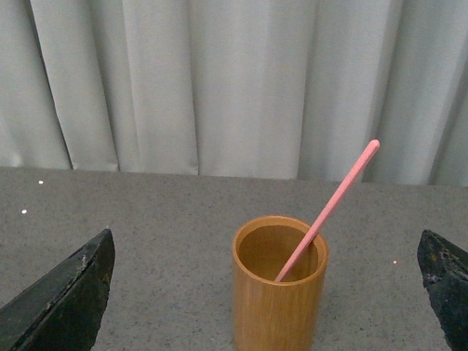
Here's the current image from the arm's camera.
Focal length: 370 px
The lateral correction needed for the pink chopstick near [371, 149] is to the right.
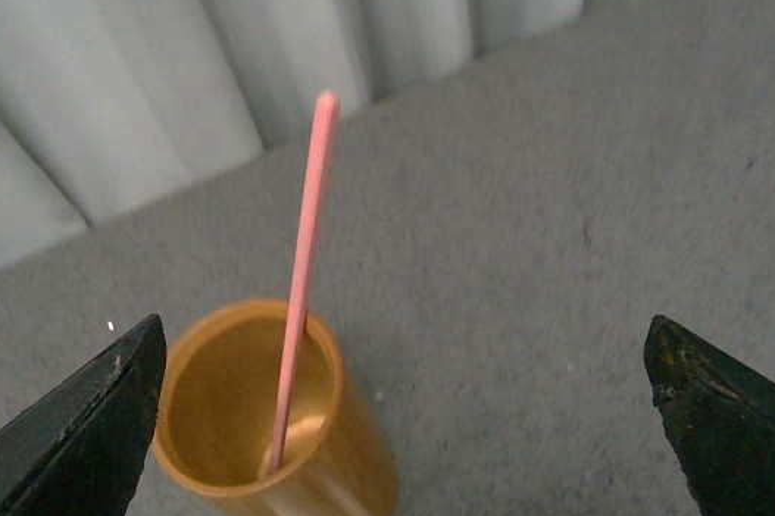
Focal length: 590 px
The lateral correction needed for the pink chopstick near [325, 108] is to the left.
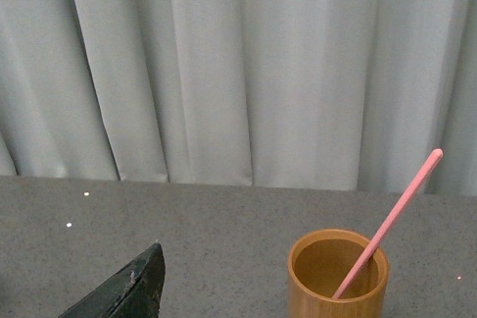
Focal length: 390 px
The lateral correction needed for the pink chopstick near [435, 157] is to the right.
